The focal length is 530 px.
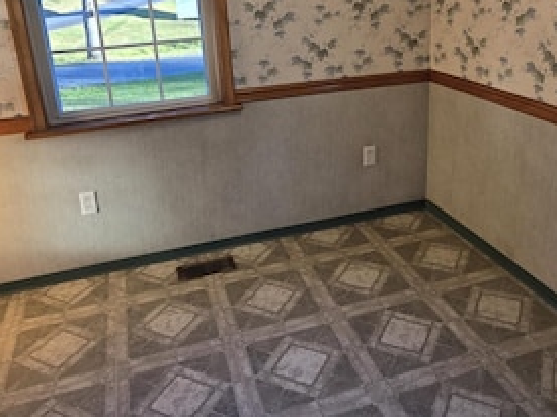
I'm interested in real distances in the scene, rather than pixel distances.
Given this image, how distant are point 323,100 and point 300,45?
0.33m

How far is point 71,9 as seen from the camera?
7.84 feet

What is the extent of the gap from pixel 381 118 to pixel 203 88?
1035 mm

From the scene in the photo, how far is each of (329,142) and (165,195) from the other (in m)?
0.94

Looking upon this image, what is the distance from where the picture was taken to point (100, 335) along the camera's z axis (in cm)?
247

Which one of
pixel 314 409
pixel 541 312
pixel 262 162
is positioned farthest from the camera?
pixel 262 162

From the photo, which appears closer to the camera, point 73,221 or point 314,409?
point 314,409

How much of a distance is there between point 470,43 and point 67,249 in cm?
229

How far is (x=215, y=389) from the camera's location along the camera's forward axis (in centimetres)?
213

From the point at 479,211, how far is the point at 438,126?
545 mm

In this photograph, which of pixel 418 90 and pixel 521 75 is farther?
pixel 418 90

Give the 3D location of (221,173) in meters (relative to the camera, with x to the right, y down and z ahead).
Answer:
(-0.30, -0.21, 2.87)

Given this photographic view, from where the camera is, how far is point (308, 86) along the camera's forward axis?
110 inches

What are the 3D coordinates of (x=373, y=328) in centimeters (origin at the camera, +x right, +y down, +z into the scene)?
(41, 49, 237)

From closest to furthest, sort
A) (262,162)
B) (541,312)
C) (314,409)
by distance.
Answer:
(314,409), (541,312), (262,162)

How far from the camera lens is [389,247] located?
9.68ft

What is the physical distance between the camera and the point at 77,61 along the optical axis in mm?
2502

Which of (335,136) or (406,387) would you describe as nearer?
(406,387)

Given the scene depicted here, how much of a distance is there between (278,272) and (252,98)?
0.91 meters

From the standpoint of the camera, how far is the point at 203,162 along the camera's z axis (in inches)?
111

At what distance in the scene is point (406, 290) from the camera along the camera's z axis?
8.51 ft

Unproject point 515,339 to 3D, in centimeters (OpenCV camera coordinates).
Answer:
(98, 51, 224)

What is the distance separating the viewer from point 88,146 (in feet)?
8.57
